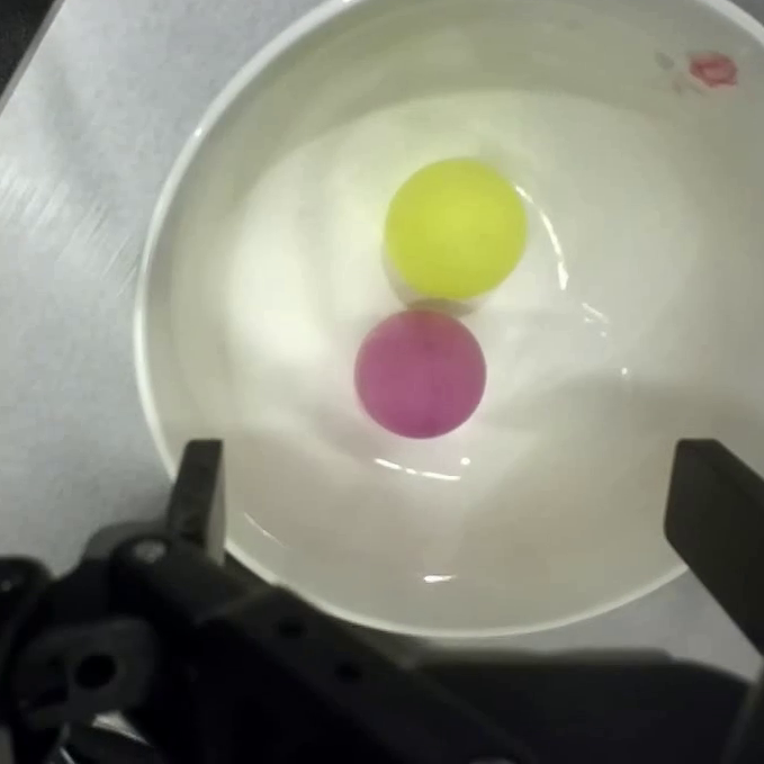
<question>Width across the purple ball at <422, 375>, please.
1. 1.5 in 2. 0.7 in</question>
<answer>1</answer>
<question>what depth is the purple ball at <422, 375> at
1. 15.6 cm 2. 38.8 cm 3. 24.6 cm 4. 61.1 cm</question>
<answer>3</answer>
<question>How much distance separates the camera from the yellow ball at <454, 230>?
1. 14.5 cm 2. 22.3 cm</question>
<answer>2</answer>
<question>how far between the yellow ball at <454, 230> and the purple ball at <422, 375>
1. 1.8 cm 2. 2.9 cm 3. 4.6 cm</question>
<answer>3</answer>
